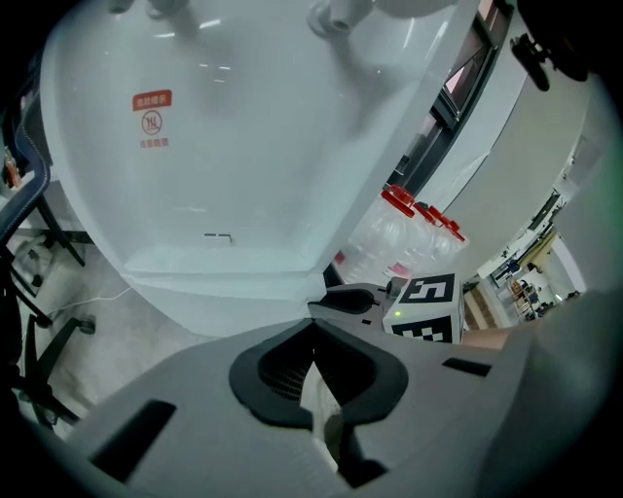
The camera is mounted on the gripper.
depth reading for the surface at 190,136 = 2.9 inches
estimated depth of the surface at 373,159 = 4.1 inches
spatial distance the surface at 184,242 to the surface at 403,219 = 21.6 inches
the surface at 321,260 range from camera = 7.7 inches
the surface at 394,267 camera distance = 23.8 inches
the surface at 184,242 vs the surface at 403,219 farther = The surface at 403,219
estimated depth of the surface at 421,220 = 19.2 inches
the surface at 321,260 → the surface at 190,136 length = 7.4 inches
